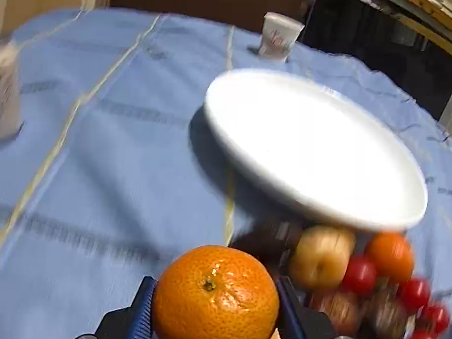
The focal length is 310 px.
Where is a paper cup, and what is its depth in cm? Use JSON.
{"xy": [279, 36], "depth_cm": 46.7}
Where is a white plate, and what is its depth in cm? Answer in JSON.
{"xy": [313, 150], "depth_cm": 31.3}
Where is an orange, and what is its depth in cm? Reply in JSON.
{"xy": [216, 305], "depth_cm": 9.5}
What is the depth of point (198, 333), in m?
0.093
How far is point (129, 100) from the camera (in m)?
0.305
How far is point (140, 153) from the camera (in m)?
0.248
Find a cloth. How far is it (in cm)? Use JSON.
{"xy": [19, 190], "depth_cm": 19.4}
